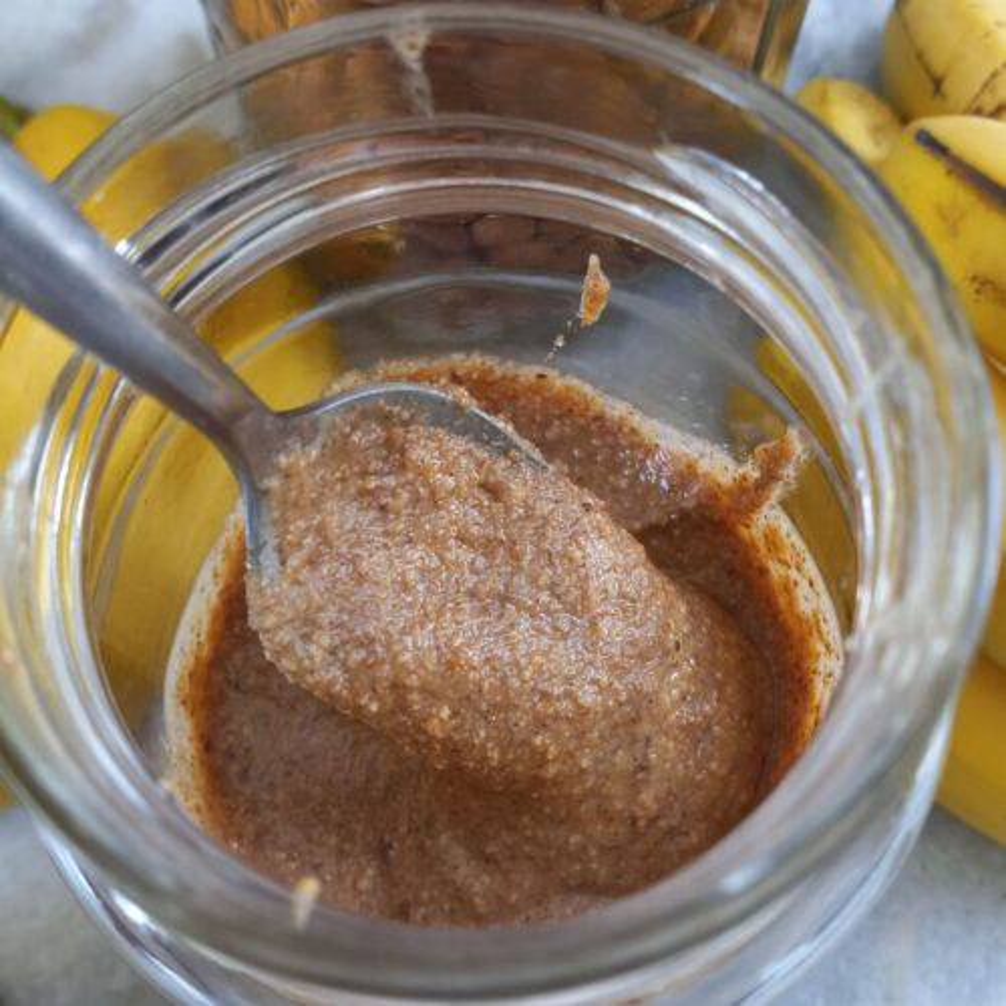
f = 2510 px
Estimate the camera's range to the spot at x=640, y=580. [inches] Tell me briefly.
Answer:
Roughly 17.2 inches.
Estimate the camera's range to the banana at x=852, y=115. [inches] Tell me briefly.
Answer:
Roughly 20.4 inches.
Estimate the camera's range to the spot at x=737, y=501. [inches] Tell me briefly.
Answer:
Roughly 18.6 inches.
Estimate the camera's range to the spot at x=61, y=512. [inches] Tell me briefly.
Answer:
Roughly 16.8 inches.
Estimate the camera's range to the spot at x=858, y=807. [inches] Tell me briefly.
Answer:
Roughly 14.6 inches.
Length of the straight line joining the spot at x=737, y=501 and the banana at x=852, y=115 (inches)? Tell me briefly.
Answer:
My estimate is 3.8 inches.
